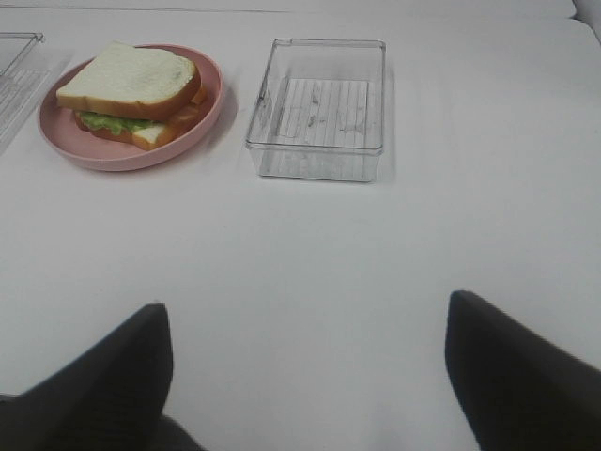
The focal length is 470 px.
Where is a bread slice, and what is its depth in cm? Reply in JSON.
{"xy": [130, 82], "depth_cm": 50.4}
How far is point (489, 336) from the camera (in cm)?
9.7
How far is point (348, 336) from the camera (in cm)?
36.7
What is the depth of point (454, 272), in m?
0.40
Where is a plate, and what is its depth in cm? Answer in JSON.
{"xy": [86, 150], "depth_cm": 51.0}
